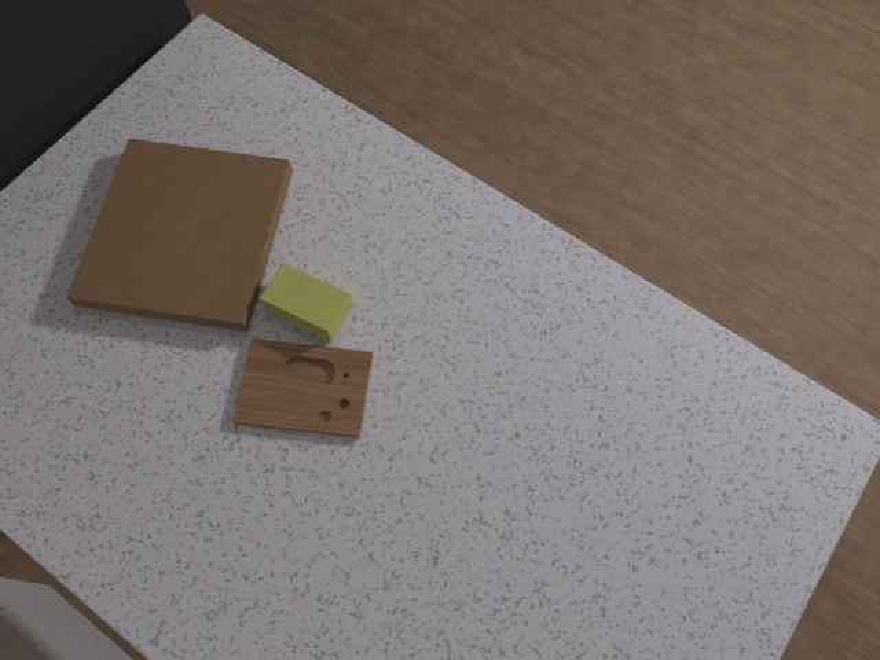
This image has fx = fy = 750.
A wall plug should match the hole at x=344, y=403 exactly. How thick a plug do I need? About 1 cm.
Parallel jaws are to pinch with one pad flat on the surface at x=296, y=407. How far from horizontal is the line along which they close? About 90 deg.
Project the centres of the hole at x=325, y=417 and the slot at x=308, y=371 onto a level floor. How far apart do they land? About 6 cm.
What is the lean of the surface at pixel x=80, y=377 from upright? About 90 deg.
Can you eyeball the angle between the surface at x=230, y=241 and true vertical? About 90 deg.
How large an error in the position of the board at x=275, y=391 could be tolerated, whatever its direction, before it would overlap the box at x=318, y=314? About 1 cm.
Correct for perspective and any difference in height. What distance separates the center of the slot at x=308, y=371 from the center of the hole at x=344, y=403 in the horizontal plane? About 5 cm.
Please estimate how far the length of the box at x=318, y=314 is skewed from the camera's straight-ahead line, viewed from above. About 64 deg.
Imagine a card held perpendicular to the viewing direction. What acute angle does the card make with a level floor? About 23 deg.
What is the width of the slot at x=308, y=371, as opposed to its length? About 3 cm.
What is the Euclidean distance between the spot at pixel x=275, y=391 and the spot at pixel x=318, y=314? About 10 cm.
